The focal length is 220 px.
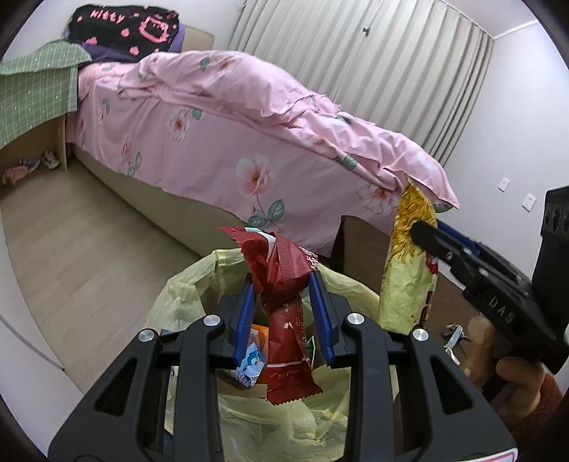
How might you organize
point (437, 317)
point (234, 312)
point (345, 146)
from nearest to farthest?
point (234, 312)
point (437, 317)
point (345, 146)

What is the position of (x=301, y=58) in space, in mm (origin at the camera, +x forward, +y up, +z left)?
(1780, 1764, -197)

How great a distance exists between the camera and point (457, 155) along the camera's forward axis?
154.3cm

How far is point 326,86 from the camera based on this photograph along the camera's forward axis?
1.862m

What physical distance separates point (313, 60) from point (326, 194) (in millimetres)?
2063

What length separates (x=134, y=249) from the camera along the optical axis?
2.394 ft

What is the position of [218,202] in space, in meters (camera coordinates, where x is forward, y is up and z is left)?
(0.636, 0.075, 0.191)

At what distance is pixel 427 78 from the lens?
142.4 cm

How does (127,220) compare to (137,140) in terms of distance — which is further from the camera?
(127,220)

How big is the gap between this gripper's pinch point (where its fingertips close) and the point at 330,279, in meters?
0.156

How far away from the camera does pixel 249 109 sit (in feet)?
1.450

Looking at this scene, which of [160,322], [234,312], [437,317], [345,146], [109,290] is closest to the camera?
[234,312]

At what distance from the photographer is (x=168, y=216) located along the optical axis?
29.64 inches

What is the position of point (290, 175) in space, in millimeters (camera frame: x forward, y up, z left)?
(526, 128, -20)

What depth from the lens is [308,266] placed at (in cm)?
12.0

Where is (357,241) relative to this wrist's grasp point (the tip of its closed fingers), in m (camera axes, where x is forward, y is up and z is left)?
(0.233, 0.010, -0.131)

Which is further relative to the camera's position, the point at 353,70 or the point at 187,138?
the point at 353,70

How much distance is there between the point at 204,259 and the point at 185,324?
0.262 ft

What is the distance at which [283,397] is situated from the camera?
8.1cm

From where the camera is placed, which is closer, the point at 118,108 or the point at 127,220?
the point at 118,108

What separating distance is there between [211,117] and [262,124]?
160mm

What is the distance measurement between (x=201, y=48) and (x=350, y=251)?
2.363 m

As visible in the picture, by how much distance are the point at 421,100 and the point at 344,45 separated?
0.957 metres

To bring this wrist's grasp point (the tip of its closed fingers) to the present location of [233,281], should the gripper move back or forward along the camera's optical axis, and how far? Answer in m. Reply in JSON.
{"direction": "forward", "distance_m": 0.145}

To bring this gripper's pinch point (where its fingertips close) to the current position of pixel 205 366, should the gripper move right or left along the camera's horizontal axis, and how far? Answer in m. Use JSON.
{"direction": "left", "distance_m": 0.023}

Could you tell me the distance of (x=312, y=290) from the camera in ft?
0.343
